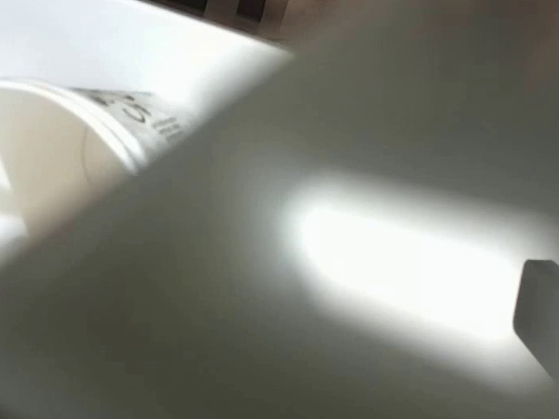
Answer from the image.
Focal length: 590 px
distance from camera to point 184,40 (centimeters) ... 28.9
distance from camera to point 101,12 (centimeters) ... 29.0
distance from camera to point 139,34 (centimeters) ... 29.1
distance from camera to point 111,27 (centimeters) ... 29.2
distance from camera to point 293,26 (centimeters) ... 98.5
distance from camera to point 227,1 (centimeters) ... 98.7
